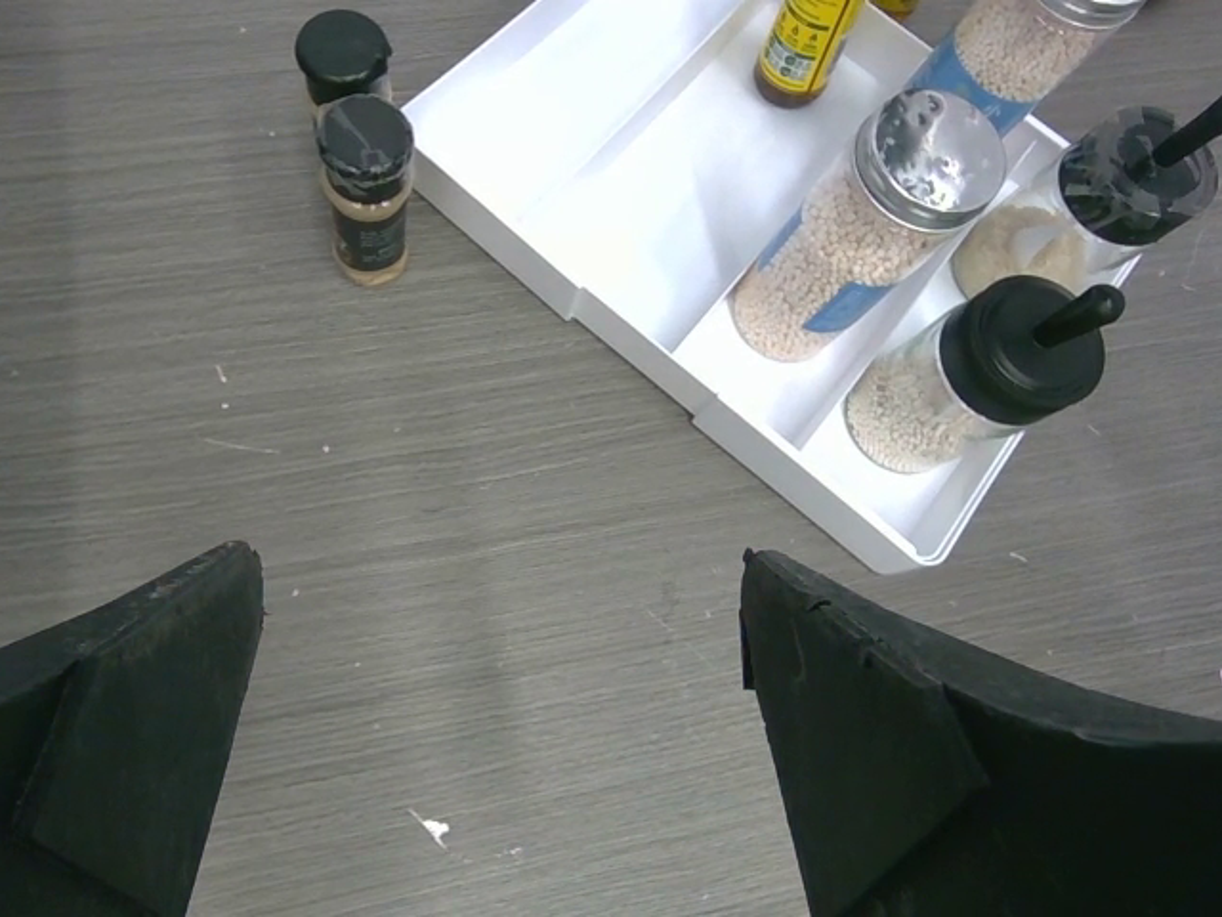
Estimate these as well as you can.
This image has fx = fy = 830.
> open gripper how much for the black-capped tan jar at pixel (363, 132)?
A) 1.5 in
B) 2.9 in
A)
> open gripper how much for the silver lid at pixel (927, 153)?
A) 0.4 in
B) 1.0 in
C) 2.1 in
C)
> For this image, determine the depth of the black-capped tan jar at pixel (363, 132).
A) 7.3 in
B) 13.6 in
B)
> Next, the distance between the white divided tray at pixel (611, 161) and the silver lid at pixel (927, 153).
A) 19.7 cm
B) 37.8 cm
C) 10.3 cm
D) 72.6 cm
A)
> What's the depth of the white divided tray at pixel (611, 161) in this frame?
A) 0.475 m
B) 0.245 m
A)
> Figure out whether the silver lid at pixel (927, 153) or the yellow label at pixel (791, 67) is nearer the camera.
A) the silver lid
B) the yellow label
A)
